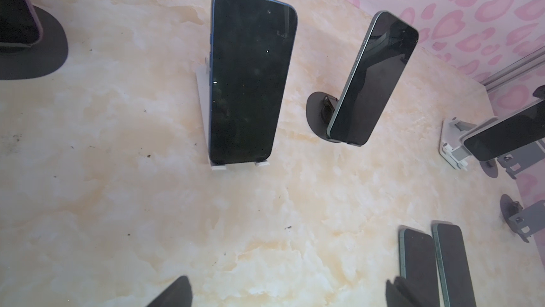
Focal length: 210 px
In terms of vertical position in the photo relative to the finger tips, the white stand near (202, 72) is further up.
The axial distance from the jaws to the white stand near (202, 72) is 9.0 inches.
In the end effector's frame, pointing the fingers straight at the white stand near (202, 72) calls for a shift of 4.1 inches to the left and 2.6 inches up.
